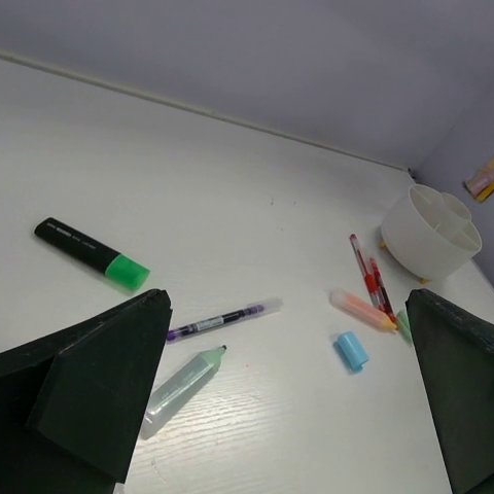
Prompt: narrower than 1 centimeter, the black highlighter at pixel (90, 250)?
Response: No.

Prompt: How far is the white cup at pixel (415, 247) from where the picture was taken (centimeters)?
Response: About 61.5 centimeters.

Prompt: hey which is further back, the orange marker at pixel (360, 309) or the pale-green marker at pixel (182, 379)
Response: The orange marker.

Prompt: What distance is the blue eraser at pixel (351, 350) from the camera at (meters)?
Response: About 0.456 meters.

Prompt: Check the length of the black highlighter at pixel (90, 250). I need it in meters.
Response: About 0.105 meters.

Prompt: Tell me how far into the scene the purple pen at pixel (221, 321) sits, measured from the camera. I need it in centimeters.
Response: About 39.8 centimeters.

